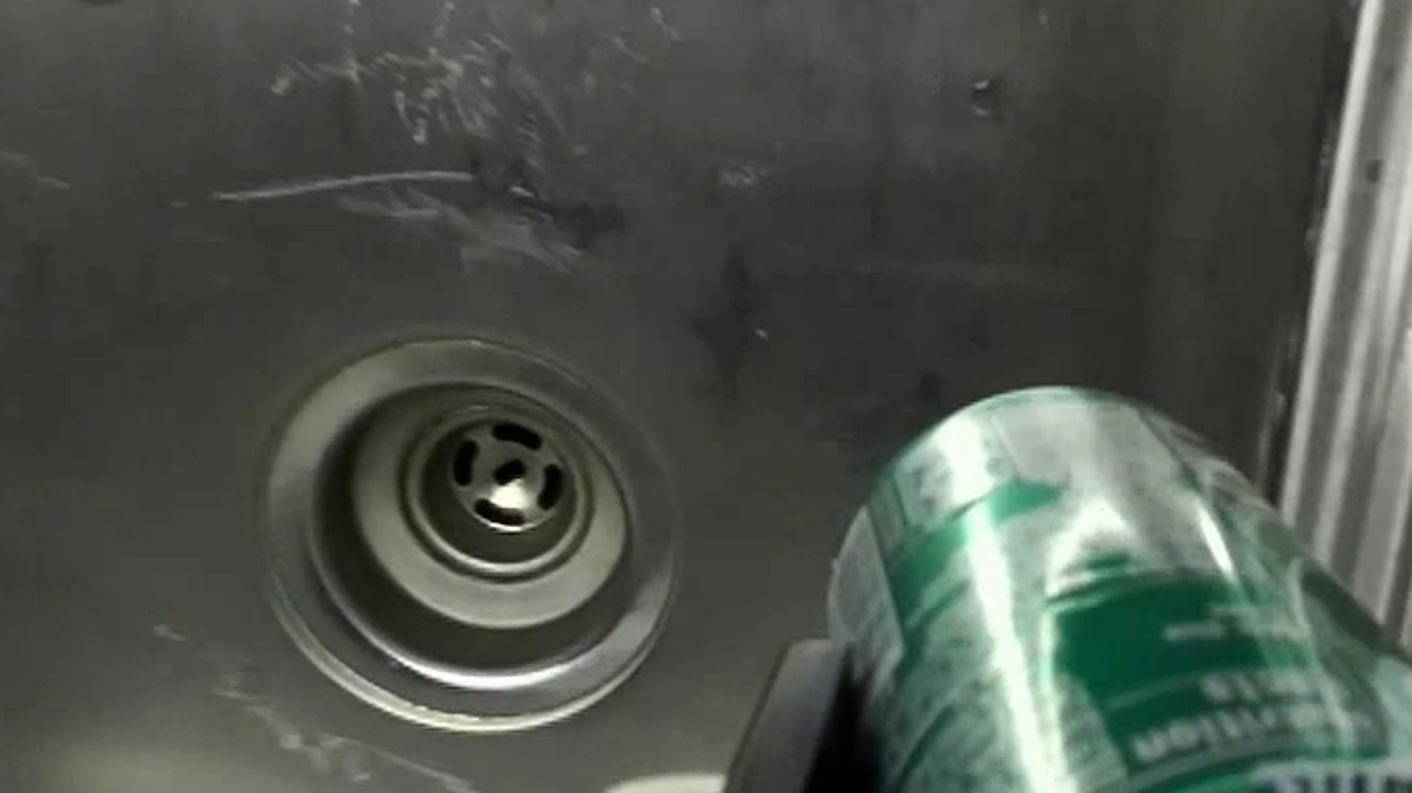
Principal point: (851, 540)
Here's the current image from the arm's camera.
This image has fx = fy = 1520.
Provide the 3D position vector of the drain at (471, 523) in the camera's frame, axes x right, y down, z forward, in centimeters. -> (-11.3, -0.5, 45.1)
